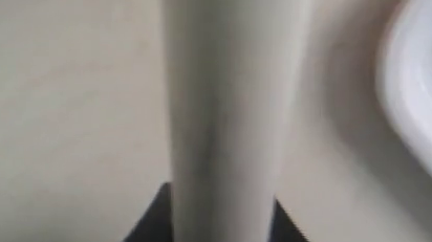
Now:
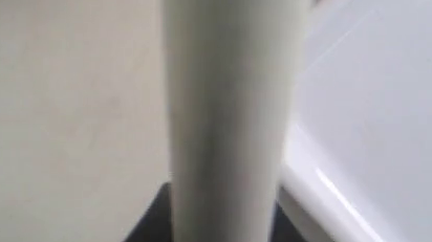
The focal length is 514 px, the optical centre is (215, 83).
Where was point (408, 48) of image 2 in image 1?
out of view
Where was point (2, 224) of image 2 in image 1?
[100, 177]
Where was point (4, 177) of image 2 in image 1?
[103, 127]
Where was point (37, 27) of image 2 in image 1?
out of view
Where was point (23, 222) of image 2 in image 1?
[121, 176]
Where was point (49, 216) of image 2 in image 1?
[148, 171]
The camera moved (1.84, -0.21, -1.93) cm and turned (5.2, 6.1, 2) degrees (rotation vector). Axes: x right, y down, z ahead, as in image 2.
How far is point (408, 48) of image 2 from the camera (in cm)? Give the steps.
In image 1: out of view, so can't triangulate
Estimated depth ~ 18.4 cm
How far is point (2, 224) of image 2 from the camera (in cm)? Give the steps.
In image 1: (100, 177)
Lens distortion: small
Corrected for the turn = (100, 177) rotated by (-5.2, -6.1, -2) degrees = (42, 235)
Shift in x = 42 - 2 = 40 px
Pixels from centre = 42 - 215 = -173 px
Depth = (focal length * move right - pixels from centre * move ahead) / shift = (514 * 1.84 - (-173) * (-1.93)) / 40 = (945.76 - 333.89) / 40 = 611.87 / 40 = 15.3 cm
